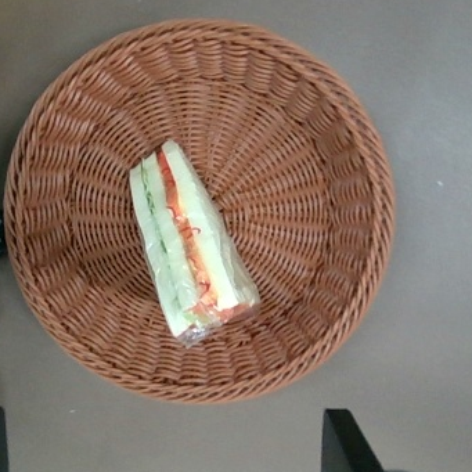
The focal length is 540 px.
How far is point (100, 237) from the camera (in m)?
0.448
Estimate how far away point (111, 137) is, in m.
0.432
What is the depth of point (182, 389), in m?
0.432
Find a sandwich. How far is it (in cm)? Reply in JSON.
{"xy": [187, 249], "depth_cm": 36.3}
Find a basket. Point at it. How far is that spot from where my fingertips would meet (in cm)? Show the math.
Where the fingertips would meet: pixel (168, 415), depth ~ 16.3 cm
Basket: pixel (295, 209), depth ~ 43.6 cm
Forward = object depth - fingertip depth = 43.6 - 16.3 = 27.3 cm
Right of the fingertips ~ 8.3 cm
Down from the fingertips ~ -8.0 cm
Distance = sqrt(forward**2 + right**2 + down**2) = sqrt(27.3**2 + 8.3**2 + (-8.0)**2) = 29.6 cm
